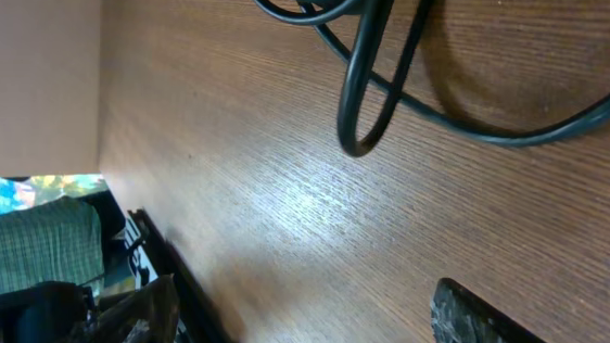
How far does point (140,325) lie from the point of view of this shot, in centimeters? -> 7.3 cm, roughly.
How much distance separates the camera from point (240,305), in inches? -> Its depth is about 12.5 in.
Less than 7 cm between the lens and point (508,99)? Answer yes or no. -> no
